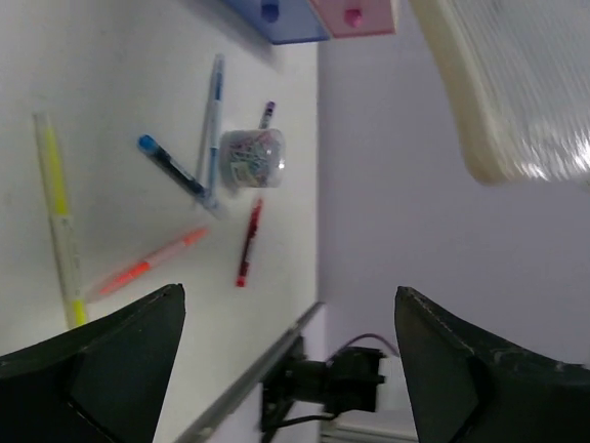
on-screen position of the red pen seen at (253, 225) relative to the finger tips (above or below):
above
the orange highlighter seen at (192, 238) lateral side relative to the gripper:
left
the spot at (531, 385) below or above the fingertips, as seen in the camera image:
below
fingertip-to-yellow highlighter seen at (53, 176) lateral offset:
left by 128 mm
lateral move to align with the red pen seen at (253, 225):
left by 54 mm
